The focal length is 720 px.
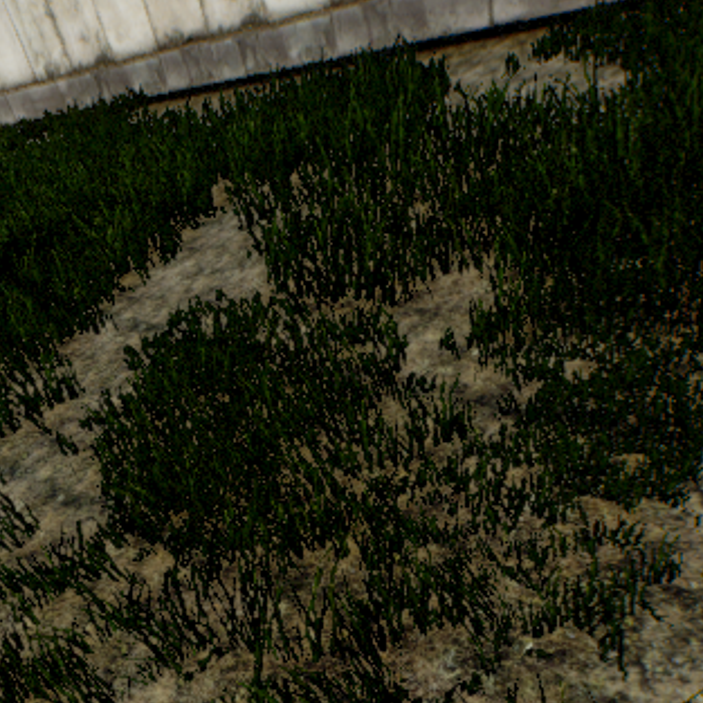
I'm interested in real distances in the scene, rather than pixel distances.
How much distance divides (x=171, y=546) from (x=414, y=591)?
140cm

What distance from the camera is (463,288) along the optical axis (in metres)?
5.57

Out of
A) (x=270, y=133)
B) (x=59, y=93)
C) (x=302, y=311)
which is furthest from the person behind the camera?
(x=59, y=93)

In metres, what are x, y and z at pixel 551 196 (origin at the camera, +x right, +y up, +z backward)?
(1.32, 1.01, -5.57)

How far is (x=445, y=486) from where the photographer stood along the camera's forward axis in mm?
3814

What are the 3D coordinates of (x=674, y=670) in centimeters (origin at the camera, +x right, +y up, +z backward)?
(118, -119, -274)

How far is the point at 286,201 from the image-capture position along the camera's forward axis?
7050mm

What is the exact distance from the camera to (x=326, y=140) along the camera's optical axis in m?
8.26

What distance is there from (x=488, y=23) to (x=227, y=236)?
5733mm

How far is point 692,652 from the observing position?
2.79 meters

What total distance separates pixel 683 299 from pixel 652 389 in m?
0.92

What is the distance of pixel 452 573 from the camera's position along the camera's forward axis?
3.23m

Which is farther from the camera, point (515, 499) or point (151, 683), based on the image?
point (515, 499)

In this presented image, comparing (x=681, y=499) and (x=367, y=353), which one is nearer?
(x=681, y=499)

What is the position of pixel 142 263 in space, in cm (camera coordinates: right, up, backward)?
(-207, 84, -707)

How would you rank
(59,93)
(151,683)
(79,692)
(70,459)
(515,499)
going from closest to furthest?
(79,692), (151,683), (515,499), (70,459), (59,93)

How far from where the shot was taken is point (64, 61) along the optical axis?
15.1 metres

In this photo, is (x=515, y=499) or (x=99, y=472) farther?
(x=99, y=472)

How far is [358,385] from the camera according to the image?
4391 millimetres

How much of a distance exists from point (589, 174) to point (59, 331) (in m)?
4.41

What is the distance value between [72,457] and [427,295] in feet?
9.30

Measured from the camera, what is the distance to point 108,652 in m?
3.22

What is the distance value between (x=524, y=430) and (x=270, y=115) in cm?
760
